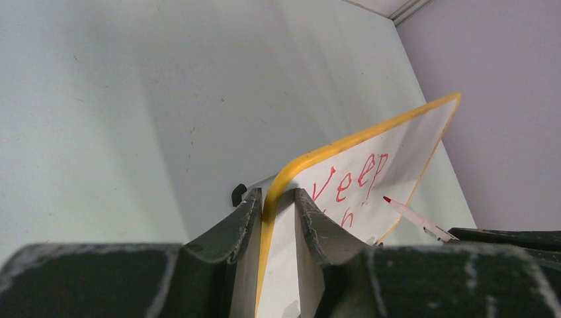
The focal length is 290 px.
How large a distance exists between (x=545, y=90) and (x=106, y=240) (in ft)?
2.565

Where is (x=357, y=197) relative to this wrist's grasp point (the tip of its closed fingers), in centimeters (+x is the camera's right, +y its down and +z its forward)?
(6.2, 1.2, 8.0)

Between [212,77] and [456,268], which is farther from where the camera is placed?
[212,77]

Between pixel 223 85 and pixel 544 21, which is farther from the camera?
pixel 544 21

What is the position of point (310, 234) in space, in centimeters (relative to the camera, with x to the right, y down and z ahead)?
(0.8, 2.3, 8.6)

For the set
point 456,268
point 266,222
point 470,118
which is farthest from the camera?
point 470,118

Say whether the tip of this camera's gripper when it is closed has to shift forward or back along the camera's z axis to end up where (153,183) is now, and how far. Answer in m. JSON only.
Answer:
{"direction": "forward", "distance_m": 0.115}

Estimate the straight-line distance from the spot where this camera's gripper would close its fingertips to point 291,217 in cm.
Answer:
1.9

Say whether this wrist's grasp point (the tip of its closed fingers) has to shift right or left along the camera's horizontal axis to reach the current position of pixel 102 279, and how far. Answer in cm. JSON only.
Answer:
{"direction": "left", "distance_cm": 1.9}

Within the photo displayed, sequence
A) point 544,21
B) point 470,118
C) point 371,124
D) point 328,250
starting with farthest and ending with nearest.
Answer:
point 470,118, point 544,21, point 371,124, point 328,250

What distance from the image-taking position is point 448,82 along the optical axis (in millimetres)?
702

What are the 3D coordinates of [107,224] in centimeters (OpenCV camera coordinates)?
(-14.4, 5.3, 23.3)

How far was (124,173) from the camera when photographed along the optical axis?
25.2cm

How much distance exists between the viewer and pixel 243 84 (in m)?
0.367

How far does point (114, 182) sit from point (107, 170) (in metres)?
0.012

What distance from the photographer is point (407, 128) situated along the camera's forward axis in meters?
0.241

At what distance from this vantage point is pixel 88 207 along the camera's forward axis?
0.228 metres

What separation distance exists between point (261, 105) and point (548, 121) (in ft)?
1.970

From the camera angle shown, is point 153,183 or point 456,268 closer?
point 456,268

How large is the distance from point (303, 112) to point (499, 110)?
1.654 feet

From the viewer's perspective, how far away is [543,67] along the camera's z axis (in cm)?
56.9

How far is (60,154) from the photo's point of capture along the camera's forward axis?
0.749 feet

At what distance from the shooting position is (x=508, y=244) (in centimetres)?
20.4

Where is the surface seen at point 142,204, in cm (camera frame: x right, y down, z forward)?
(-12.5, 4.0, 25.3)

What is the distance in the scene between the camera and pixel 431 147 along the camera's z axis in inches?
13.69

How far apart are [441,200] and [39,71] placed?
0.674 meters

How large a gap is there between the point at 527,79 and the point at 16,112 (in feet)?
2.687
